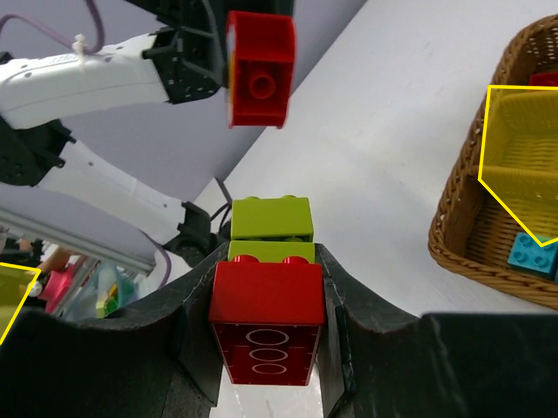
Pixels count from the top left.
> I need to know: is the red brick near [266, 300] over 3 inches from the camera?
Yes
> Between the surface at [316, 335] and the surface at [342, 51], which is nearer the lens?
The surface at [316, 335]
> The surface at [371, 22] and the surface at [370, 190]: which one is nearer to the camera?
The surface at [370, 190]
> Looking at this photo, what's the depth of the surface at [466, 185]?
13.5 inches
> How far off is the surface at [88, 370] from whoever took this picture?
1.8 inches
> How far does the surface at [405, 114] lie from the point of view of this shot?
20.6 inches
